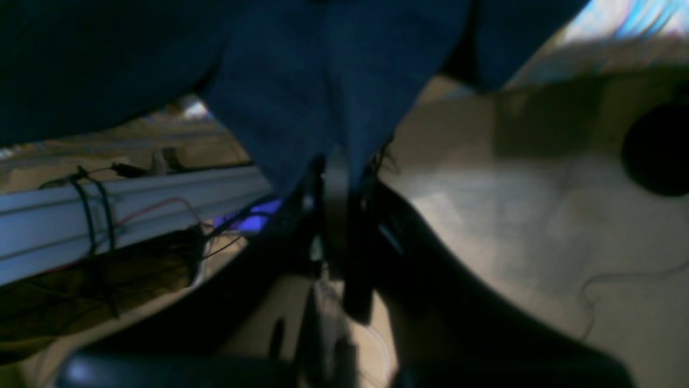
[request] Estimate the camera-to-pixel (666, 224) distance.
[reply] Depth: 66 cm.
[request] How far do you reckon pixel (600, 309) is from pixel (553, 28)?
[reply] It comes to 89 cm.
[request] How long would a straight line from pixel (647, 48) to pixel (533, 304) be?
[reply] Around 83 cm, point to point.
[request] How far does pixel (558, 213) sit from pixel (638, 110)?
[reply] It comes to 28 cm.
